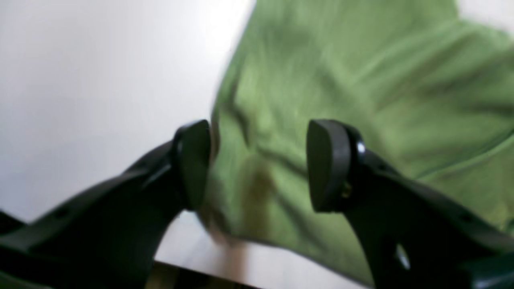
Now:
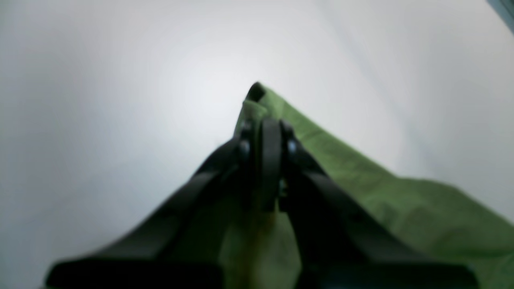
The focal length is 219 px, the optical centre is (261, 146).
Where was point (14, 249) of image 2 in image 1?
out of view
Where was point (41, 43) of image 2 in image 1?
out of view
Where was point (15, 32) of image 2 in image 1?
out of view
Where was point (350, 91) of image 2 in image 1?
out of view
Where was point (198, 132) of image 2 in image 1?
out of view
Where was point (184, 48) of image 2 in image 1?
out of view
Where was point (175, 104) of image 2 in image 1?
out of view
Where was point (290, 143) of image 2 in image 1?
on the gripper
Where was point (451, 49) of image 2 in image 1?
out of view
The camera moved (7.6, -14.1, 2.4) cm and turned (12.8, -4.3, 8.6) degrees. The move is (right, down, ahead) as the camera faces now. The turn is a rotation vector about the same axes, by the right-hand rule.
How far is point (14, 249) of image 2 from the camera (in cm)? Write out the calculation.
In image 1: out of view, so can't triangulate
Estimated depth ≈ 13.2 cm
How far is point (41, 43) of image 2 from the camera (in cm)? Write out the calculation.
In image 1: out of view, so can't triangulate
Estimated depth ≈ 15.4 cm
